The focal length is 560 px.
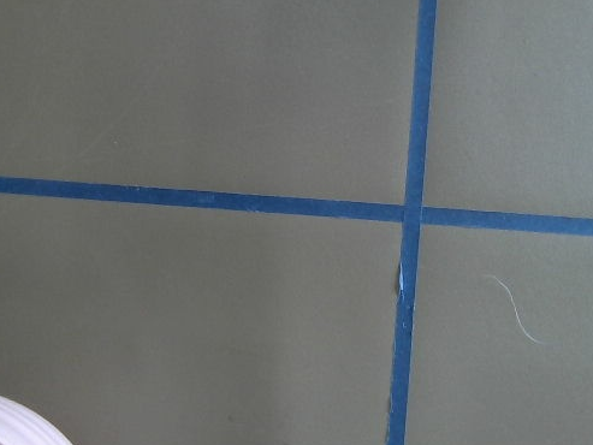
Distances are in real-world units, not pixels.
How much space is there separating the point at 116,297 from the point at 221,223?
0.251ft

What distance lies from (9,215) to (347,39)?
0.227 meters

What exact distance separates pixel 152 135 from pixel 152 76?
1.39 inches

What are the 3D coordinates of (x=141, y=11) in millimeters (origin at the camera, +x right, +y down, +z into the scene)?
(-93, -126, 327)

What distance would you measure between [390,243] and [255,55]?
0.448ft

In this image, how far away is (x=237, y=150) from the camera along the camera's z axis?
32.7 cm

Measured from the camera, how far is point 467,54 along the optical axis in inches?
12.74

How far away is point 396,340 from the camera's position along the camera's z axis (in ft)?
1.074

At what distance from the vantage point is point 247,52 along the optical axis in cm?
32.6

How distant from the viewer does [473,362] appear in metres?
0.327

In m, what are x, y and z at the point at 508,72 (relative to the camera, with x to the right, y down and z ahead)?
(0.124, -0.088, 0.323)

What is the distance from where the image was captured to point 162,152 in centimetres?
32.8

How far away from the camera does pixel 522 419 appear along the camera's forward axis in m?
0.326

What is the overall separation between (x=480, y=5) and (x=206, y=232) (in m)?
0.210

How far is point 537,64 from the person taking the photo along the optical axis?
32.3cm

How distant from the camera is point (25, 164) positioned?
0.330 m

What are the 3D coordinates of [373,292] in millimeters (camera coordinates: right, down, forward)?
(45, 41, 327)

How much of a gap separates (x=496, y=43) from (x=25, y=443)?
0.319 meters
